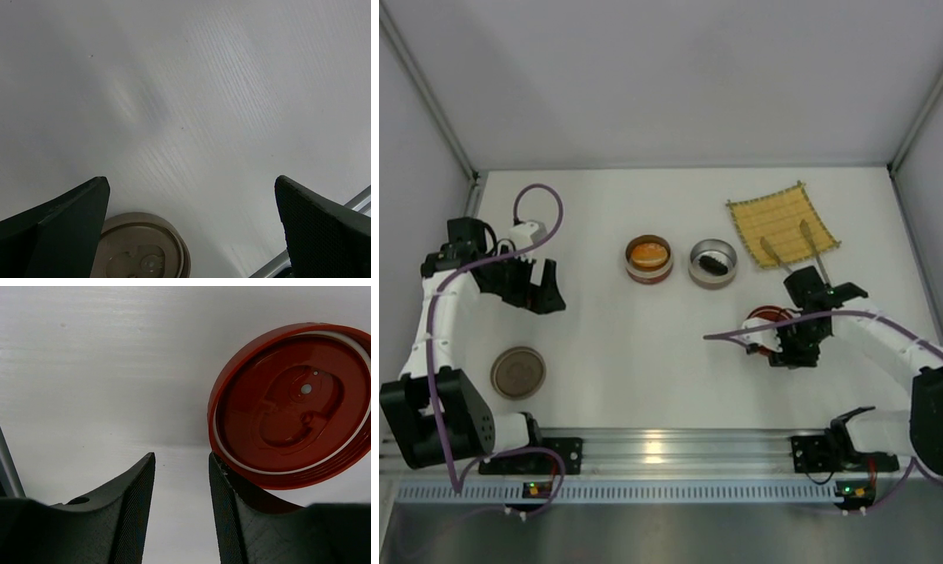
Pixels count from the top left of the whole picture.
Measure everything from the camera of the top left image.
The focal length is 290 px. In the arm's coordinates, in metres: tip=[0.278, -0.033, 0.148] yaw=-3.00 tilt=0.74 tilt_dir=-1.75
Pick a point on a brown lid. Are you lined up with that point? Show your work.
Brown lid: pixel (136, 268)
Going straight down, the gripper lands at: (152, 143)
Error right in the picture ≈ -0.021 m
Error up in the picture ≈ -0.129 m
Picture right, in the arm's axes = (cos(yaw), sin(yaw)) = (cos(-3.00), sin(-3.00)) = (-0.990, -0.141)
Picture up, in the arm's axes = (-sin(yaw), cos(yaw)) = (0.141, -0.990)
Move = error right * picture right + error up * picture up = -0.021 * (-0.990, -0.141) + (-0.129) * (0.141, -0.990) = (0.003, 0.131) m
Target = tip + move = (0.278, -0.033) + (0.003, 0.131) = (0.281, 0.098) m
Length of the move = sqrt(0.003^2 + 0.131^2) = 0.131 m
Lined up (within 0.02 m)? 0.131 >= 0.02, so no
